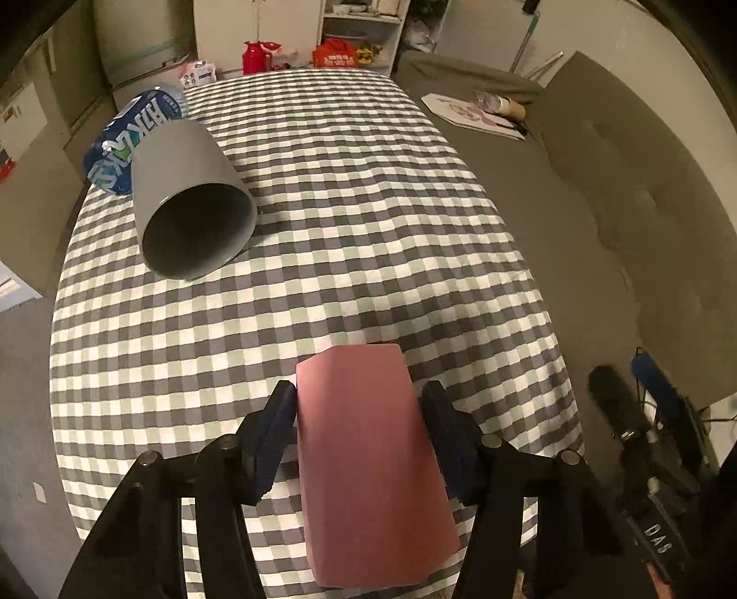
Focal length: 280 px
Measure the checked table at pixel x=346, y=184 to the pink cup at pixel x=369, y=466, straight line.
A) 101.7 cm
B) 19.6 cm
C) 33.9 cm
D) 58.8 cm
B)
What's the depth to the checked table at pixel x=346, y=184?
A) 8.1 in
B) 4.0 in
A)
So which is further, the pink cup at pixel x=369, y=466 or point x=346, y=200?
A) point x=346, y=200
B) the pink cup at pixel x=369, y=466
A)
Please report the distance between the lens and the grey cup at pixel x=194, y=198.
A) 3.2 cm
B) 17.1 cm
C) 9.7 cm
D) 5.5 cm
B)
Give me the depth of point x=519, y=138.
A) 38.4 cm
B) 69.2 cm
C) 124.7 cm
B)
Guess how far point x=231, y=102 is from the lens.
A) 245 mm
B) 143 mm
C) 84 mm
A)
